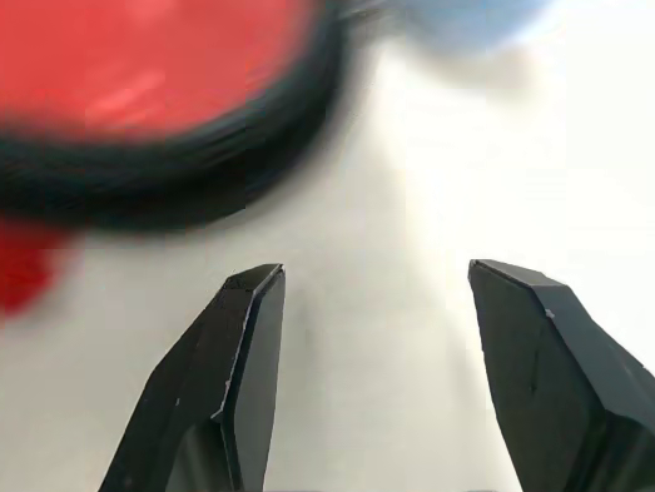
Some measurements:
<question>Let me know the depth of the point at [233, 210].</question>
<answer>about 12.7 cm</answer>
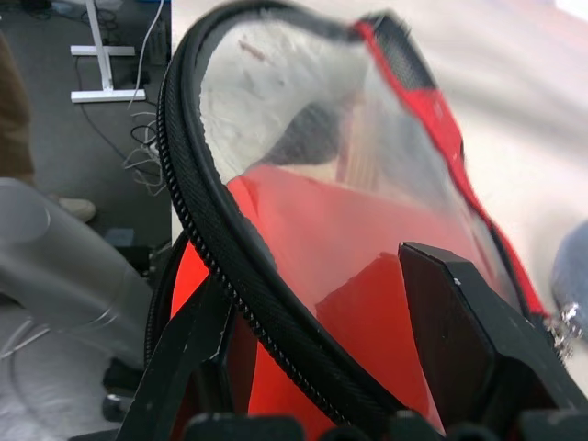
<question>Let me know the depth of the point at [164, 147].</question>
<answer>about 7.5 cm</answer>
